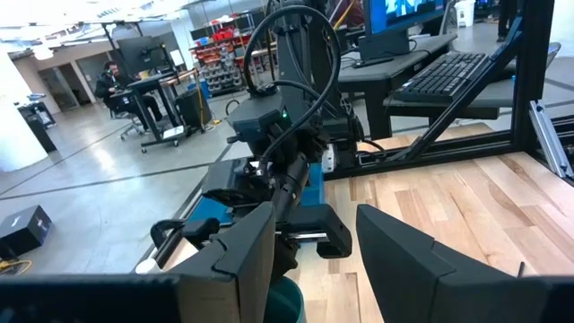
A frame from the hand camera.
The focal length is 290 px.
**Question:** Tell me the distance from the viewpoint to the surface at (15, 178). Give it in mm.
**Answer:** 4468 mm

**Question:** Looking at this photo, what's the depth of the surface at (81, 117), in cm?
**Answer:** 597.0 cm

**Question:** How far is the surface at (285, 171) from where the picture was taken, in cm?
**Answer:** 32.8 cm

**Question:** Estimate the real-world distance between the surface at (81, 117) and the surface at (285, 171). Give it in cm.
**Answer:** 717.3 cm

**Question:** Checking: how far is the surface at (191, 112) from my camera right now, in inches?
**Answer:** 172.4 in

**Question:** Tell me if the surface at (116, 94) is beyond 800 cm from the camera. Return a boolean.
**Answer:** false

